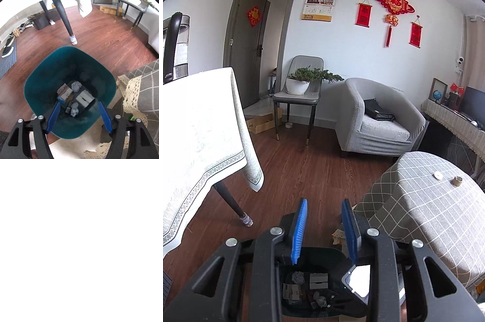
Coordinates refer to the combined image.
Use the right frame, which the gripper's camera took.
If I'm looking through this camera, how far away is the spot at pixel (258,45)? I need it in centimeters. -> 181.5
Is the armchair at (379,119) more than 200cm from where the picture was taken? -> no
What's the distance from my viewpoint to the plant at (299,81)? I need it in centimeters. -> 120.0
